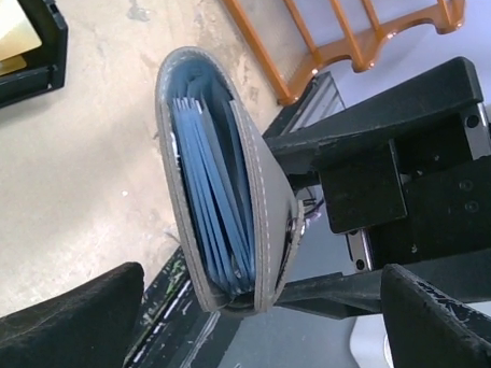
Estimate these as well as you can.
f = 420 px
the wallet at (238, 209) lateral offset from the gripper axis (millimetres; use signs: + is right): -5
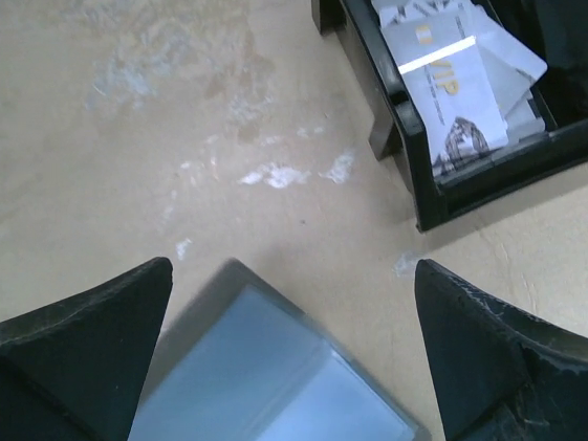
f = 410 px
the black-and-white three-compartment bin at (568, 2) lateral offset from the gripper axis (millimetres; use signs: + is right): 137
